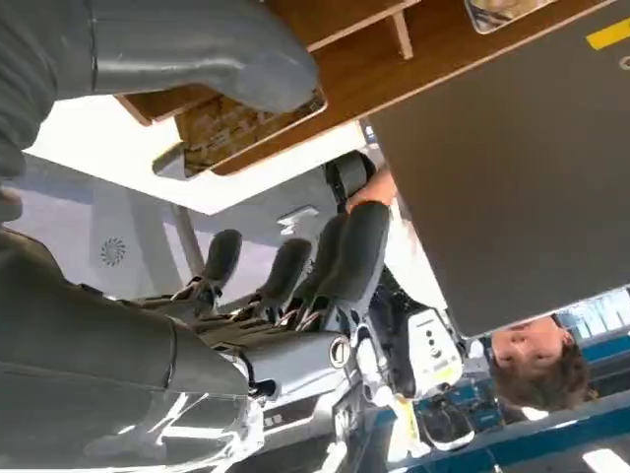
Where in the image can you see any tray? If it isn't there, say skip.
x=356, y=69
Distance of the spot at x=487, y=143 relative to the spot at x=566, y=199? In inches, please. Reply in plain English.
It's about 2.2 in.
